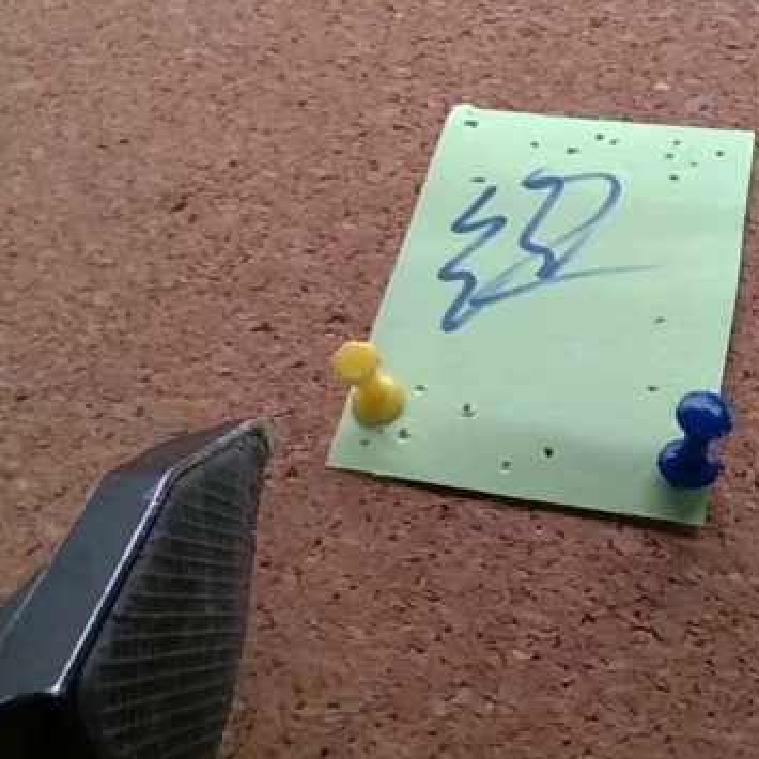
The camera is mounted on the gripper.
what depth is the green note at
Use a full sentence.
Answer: In camera coordinates, the green note has a depth of 5.0 inches.
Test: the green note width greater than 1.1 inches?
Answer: Yes.
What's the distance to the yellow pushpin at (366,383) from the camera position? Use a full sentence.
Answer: The distance between the lens and the yellow pushpin at (366,383) is 4.6 inches.
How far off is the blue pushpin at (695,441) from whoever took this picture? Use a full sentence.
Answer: Looking through the camera, the blue pushpin at (695,441) is about 3.9 inches away.
